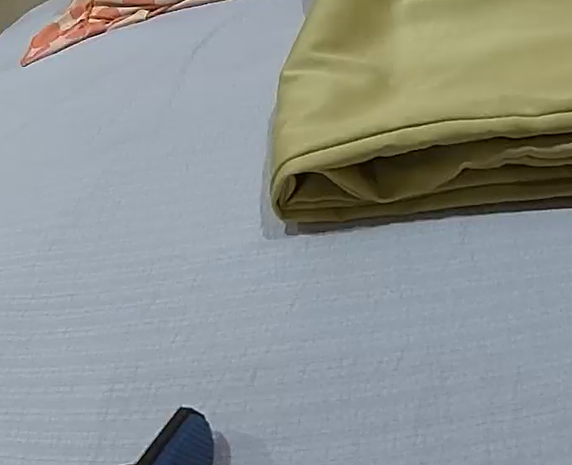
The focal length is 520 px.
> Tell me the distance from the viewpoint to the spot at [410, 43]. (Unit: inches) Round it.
8 inches.
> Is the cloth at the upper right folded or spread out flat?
Folded
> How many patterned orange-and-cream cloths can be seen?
One
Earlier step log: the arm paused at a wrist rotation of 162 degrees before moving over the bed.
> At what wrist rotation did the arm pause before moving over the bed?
162 degrees
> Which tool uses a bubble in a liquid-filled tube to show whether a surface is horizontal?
A spirit level
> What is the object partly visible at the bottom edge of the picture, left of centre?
It looks like the dark blue, black-edged tip of a gripper finger.
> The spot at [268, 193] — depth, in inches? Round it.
7 inches.
